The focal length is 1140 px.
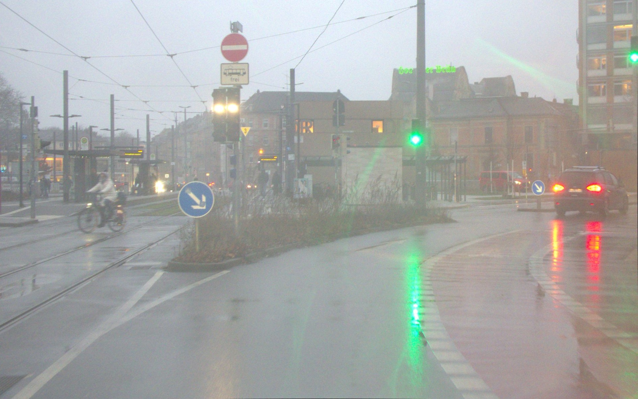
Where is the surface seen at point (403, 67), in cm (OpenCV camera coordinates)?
(176, -257, 2294)

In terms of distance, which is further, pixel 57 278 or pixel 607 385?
pixel 57 278

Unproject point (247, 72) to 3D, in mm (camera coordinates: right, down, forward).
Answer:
(-1407, -2484, 23098)

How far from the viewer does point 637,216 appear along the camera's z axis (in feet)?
147

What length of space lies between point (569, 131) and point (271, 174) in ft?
93.8

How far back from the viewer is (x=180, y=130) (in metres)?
18.8

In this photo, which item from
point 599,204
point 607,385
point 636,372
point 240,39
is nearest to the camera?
point 607,385

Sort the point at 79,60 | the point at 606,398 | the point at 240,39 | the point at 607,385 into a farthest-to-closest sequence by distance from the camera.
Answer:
the point at 240,39 > the point at 79,60 > the point at 607,385 > the point at 606,398

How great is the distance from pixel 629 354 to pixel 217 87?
13.9 metres

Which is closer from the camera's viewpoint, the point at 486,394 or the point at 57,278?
the point at 486,394

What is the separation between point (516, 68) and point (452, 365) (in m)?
36.6

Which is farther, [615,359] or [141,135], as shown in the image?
[141,135]

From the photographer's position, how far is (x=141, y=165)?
61.7 feet

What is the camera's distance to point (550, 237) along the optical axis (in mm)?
45448

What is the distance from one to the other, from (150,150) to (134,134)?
14.3 inches

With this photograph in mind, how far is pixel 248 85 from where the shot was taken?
2312cm

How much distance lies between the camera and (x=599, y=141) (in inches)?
1775

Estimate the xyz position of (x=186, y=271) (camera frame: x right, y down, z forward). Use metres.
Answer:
(-2.16, 1.25, 18.83)

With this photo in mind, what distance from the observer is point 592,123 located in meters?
45.3

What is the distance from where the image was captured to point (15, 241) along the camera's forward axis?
61.2 ft

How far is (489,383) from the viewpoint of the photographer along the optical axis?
913cm

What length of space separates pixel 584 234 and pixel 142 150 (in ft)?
83.7

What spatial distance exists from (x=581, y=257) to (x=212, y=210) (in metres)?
29.1
